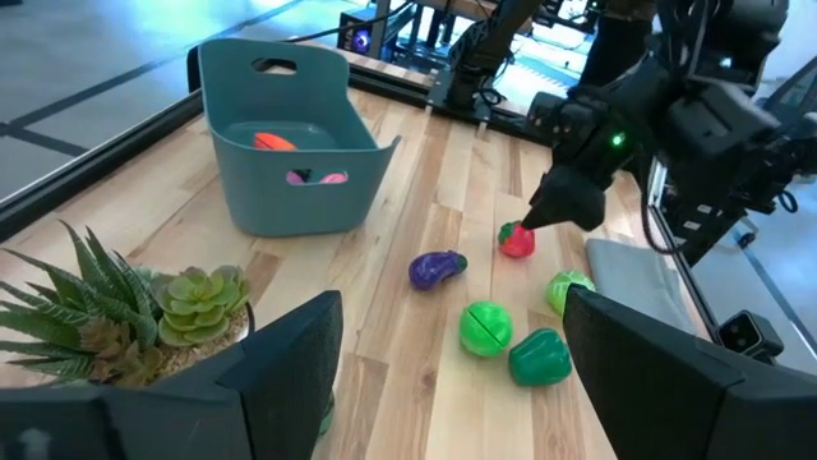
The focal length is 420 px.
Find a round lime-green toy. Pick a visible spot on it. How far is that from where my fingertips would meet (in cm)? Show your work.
Where the fingertips would meet: at (450, 306), depth ~ 11.0 cm
Round lime-green toy: at (487, 325), depth ~ 37.1 cm
Ahead = object depth - fingertip depth = 37.1 - 11.0 = 26.1 cm
Right of the fingertips ~ 5.7 cm
Down from the fingertips ~ 6.2 cm
Total distance = sqrt(ahead**2 + right**2 + down**2) = sqrt(26.1**2 + 5.7**2 + 6.2**2) = 27.4 cm
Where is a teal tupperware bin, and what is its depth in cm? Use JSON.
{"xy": [294, 106], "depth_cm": 60.5}
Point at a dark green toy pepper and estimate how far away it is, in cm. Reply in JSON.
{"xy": [540, 366], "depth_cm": 36.4}
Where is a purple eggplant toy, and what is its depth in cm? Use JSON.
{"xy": [443, 263], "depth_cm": 43.8}
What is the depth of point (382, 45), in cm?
210.4
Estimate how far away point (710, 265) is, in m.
2.397
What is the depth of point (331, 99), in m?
0.597
